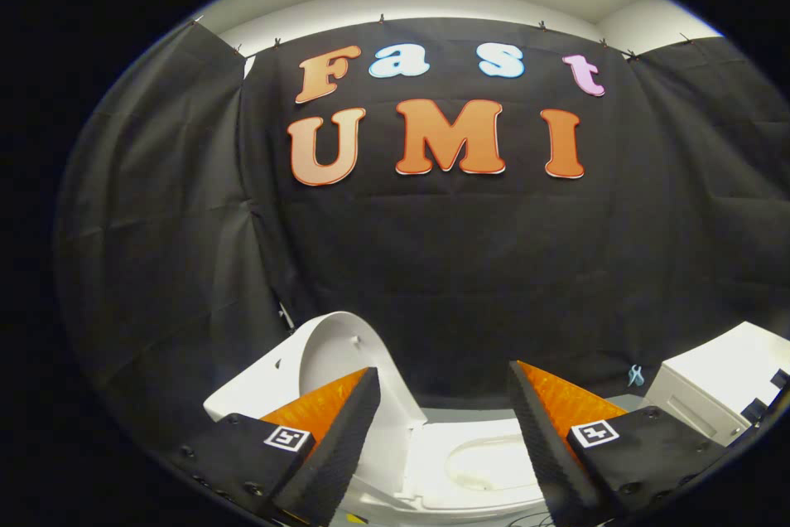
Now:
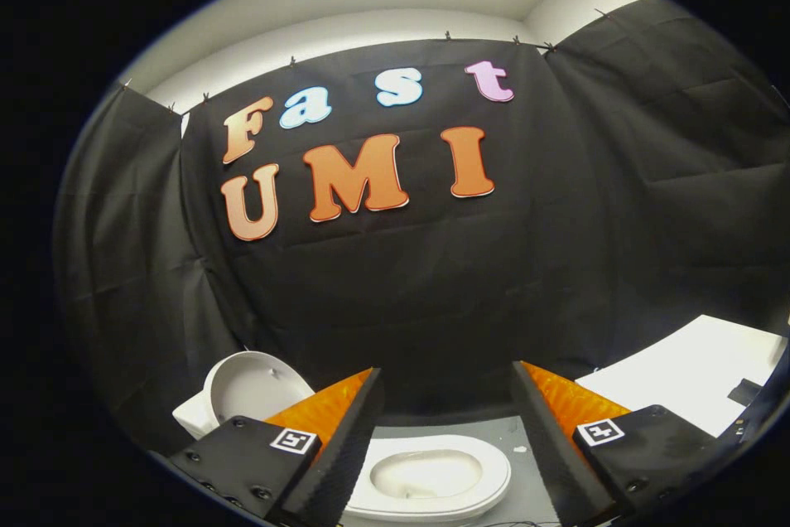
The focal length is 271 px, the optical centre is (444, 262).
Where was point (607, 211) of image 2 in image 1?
[673, 216]
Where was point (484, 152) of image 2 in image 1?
[578, 137]
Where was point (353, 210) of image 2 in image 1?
[445, 168]
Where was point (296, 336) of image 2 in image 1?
[347, 298]
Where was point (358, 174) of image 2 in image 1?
[456, 133]
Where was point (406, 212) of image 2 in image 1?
[498, 180]
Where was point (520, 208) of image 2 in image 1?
[603, 198]
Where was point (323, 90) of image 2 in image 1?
[420, 48]
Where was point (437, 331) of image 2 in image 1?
[505, 308]
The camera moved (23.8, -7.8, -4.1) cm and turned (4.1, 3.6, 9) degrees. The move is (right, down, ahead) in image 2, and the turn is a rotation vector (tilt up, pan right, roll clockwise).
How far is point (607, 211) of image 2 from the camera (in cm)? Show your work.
Same point in image 1: (673, 216)
Lens distortion: too large to triangulate
Depth by eye ~ 104.9 cm
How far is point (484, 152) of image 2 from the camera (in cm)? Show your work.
Same point in image 1: (578, 137)
Lens distortion: too large to triangulate
Depth by eye ~ 104.7 cm
